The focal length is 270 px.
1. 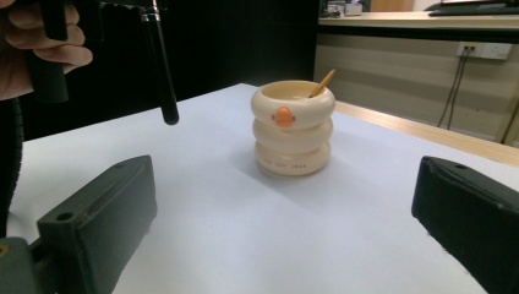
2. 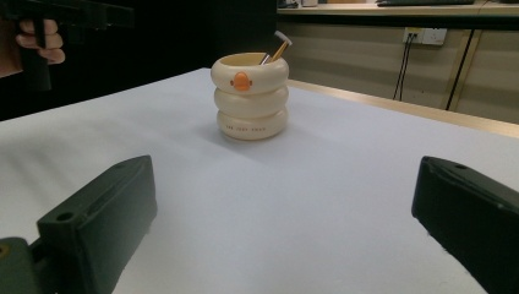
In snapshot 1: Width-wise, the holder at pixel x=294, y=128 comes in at 3.7 in.
